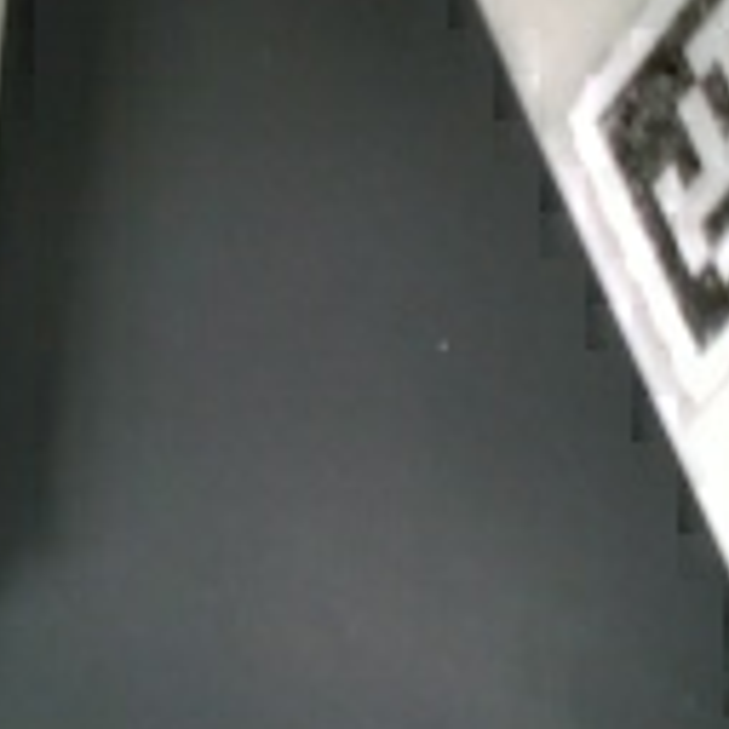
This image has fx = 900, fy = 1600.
### From this vantage point, how far off is the spot at (146,393) in millimeters? Answer in JSON.
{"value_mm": 155}

### distance camera the spot at (169,582)
(in millimeters) Answer in JSON.
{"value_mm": 160}

### Estimate how far from the lens the spot at (14,111) is. (in millimeters) Answer in JSON.
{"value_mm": 151}

### At what distance from the camera does the spot at (198,370) appear in millimeters? Answer in JSON.
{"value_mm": 152}

